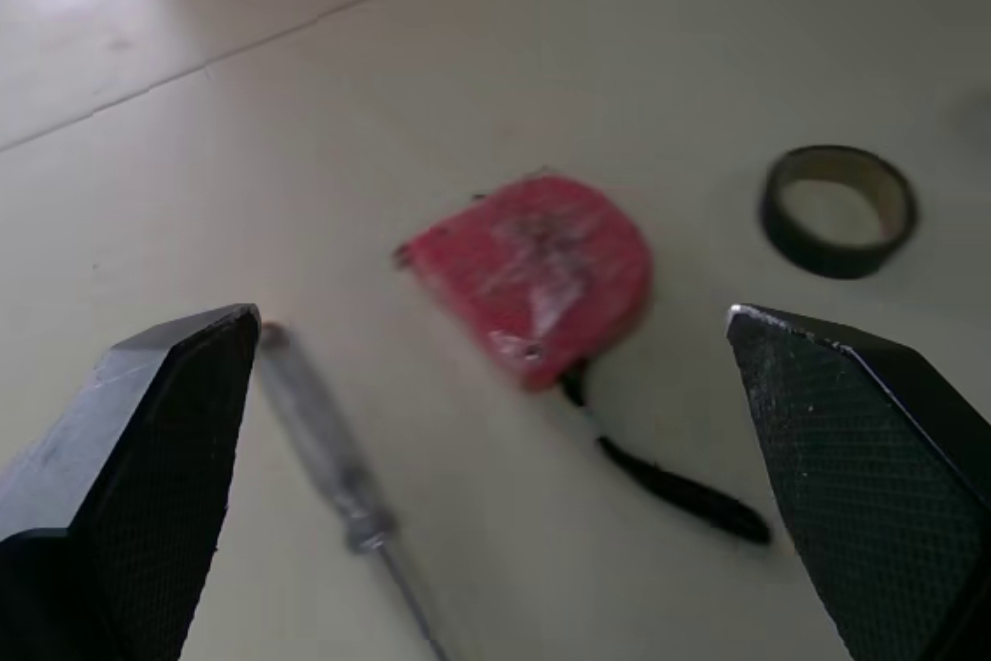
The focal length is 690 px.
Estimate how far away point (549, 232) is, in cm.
19.5
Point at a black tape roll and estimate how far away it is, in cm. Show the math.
Location: (837, 209)
Endpoints: (784, 156), (886, 258)
Apparent span = √((886 − 784)² + (258 − 156)²) = 144 px
Real span ≈ 4.3 cm
Depth = focal length × real span ÷ apparent span = 690 × 4.3 ÷ 144 = 20.6 cm
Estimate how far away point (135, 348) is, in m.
0.076
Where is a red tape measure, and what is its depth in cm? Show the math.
Location: (532, 272)
Endpoints: (475, 202), (612, 341)
Apparent span = √((612 − 475)² + (341 − 202)²) = 195 px
Real span ≈ 5.6 cm
Depth = focal length × real span ÷ apparent span = 690 × 5.6 ÷ 195 = 19.8 cm
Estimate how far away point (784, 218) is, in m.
0.199
